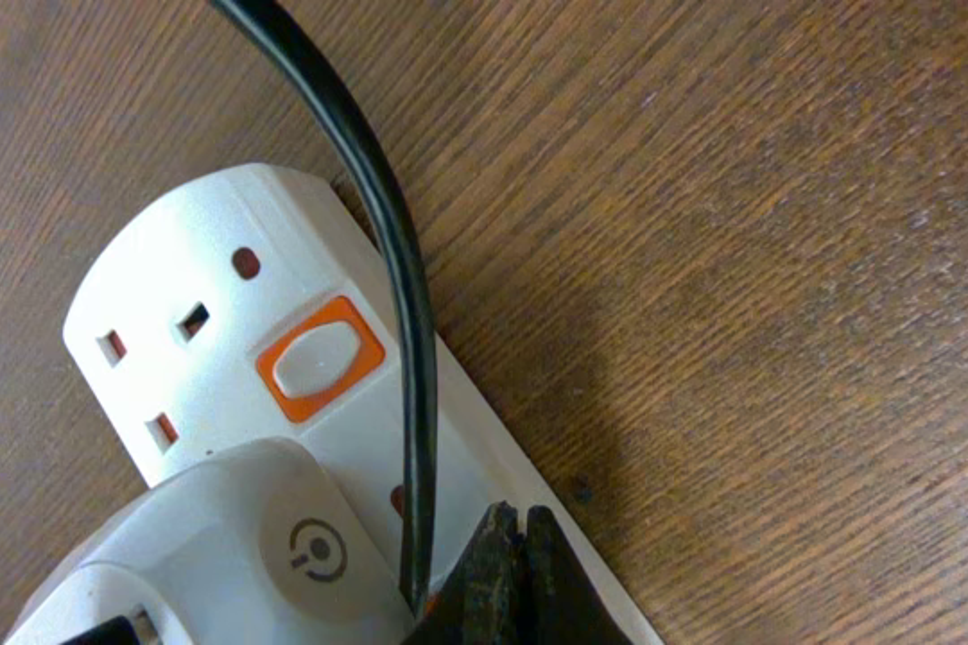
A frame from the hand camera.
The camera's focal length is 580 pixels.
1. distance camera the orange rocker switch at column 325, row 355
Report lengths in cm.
10.8 cm
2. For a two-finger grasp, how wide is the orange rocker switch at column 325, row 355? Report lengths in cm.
1.5 cm
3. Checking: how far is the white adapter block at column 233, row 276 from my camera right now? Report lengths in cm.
11.1 cm
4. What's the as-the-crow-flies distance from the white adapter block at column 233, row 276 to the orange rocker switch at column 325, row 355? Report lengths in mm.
24 mm
